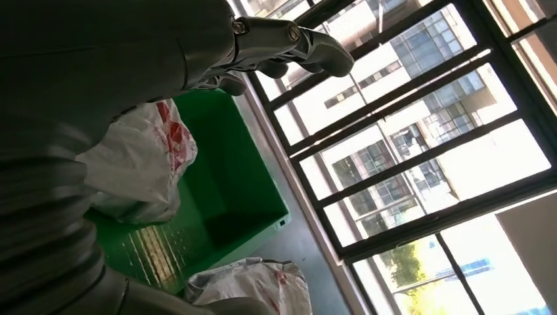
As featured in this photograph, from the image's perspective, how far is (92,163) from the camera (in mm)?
182
